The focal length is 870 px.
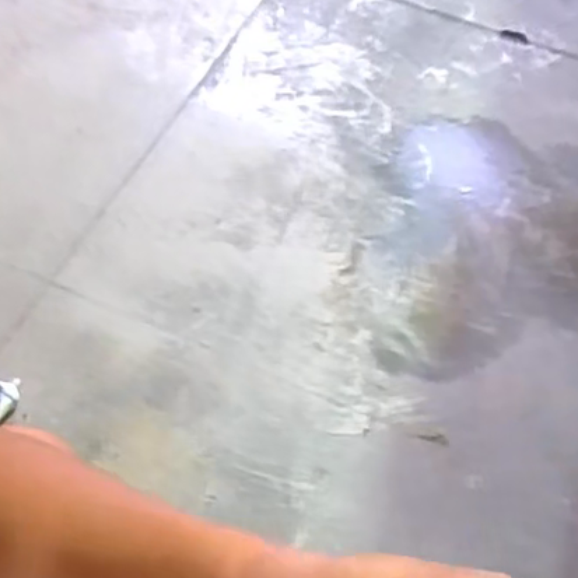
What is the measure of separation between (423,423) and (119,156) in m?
0.55

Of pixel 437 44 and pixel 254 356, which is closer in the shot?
pixel 254 356

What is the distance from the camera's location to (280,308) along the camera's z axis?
1073mm

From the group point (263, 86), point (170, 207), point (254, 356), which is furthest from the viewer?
point (263, 86)

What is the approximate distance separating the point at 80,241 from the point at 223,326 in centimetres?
22.2

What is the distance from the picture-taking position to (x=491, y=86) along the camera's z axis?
4.395 ft

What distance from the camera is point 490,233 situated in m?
1.20

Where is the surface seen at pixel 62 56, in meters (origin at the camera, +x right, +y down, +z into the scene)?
(-0.336, -0.341, 1.293)

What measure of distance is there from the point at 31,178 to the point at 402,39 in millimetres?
605

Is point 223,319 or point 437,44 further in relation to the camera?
point 437,44

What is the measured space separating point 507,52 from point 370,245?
0.45 meters

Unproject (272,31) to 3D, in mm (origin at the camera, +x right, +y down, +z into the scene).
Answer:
(-27, -389, 1350)

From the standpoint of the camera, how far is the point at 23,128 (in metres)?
1.23

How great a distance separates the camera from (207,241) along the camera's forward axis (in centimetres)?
112.3

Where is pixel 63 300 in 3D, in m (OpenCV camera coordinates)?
(-0.279, 0.014, 1.064)

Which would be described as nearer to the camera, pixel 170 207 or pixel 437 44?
pixel 170 207

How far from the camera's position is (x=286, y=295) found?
1087 mm

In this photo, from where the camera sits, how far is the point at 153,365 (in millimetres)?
1026

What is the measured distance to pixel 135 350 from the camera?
3.401 ft

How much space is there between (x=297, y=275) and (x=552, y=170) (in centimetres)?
43.9

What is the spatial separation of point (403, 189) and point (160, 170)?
334mm

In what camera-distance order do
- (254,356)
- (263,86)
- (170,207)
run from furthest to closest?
1. (263,86)
2. (170,207)
3. (254,356)

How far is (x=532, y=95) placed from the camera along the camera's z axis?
1354 mm
